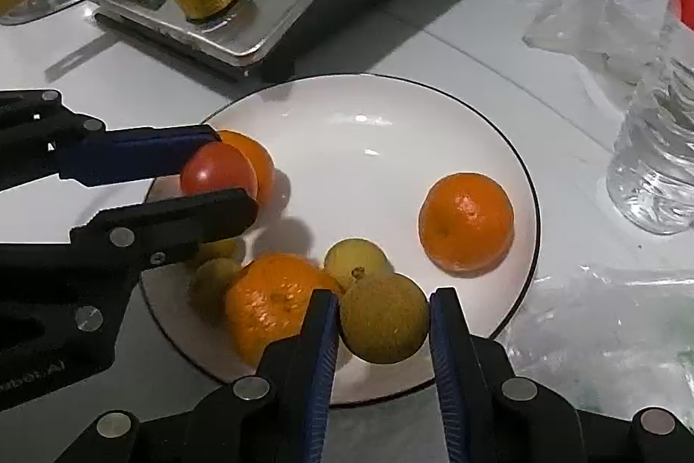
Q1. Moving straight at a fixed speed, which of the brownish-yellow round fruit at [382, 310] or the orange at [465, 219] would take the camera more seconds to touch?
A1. the orange

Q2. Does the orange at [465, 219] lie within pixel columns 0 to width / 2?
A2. no

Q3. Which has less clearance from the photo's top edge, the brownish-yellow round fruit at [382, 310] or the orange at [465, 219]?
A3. the orange

